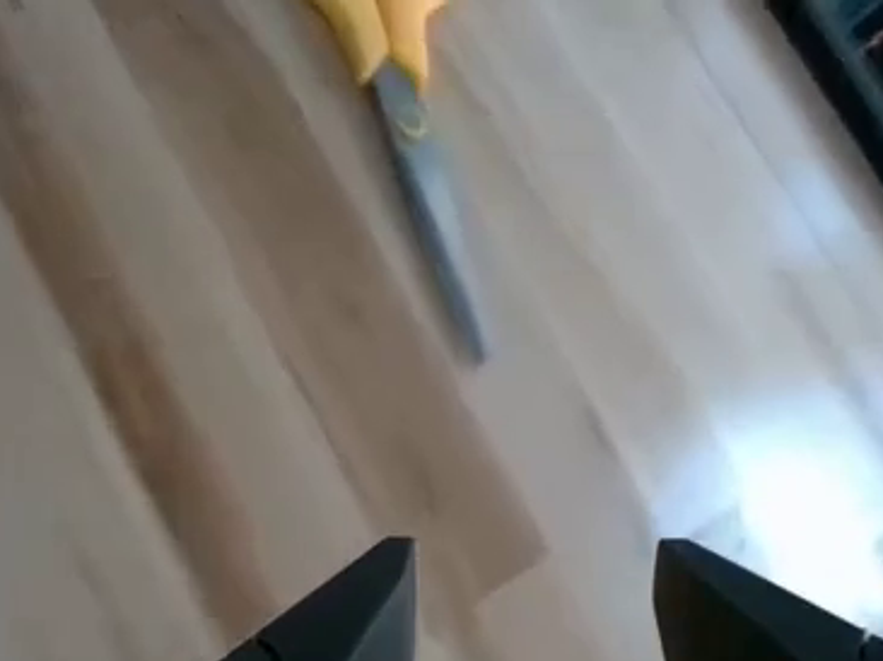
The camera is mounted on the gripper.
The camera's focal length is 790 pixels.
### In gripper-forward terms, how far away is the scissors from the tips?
18.1 cm

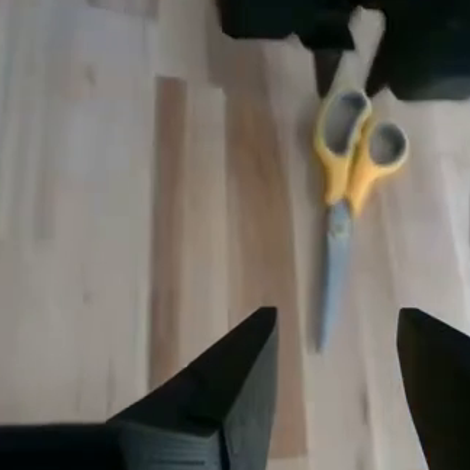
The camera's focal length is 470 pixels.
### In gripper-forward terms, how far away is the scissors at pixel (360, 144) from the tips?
25.3 cm

